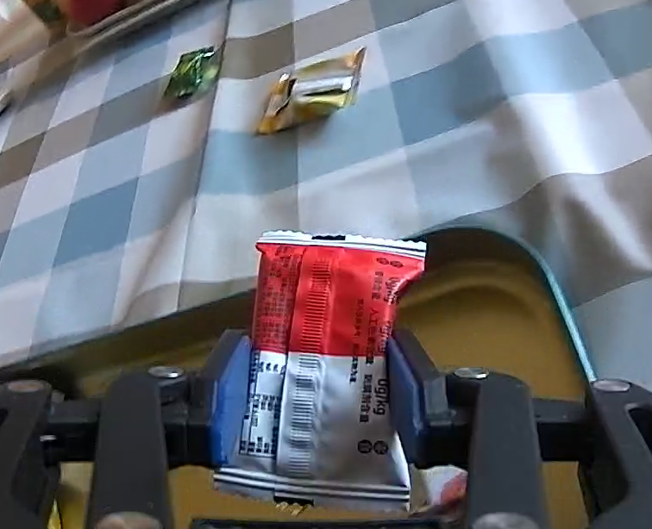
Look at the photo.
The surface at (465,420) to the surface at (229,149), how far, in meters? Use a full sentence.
The segment joining the surface at (465,420) and the surface at (229,149) has a length of 0.327 meters.

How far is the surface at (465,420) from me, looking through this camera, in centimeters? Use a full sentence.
The surface at (465,420) lies at roughly 9.6 centimeters from the camera.

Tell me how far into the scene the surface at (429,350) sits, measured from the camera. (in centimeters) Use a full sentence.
The camera is separated from the surface at (429,350) by 25.5 centimeters.

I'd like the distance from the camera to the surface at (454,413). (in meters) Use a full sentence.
The surface at (454,413) has a depth from the camera of 0.097 meters.

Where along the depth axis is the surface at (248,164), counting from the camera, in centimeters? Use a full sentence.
The depth of the surface at (248,164) is 38.8 centimeters.

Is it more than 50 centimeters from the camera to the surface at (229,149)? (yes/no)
no

